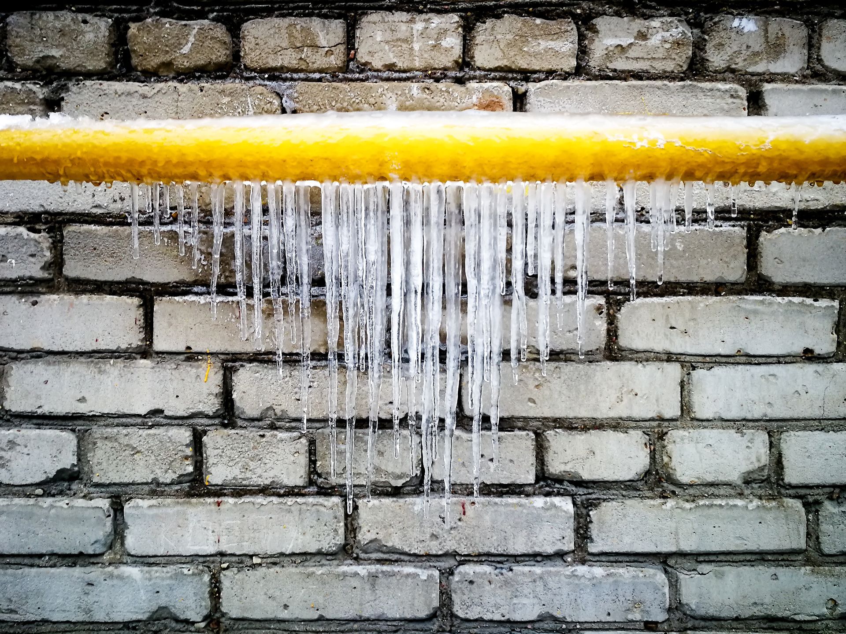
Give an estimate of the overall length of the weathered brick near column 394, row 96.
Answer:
About 25.7 centimeters.
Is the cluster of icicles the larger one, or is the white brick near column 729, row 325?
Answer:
The cluster of icicles is bigger.
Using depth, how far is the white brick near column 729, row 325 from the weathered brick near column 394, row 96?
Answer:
Just about 46.2 centimeters.
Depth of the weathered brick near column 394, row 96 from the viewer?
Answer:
It's roughly 66.0 centimeters from the lens.
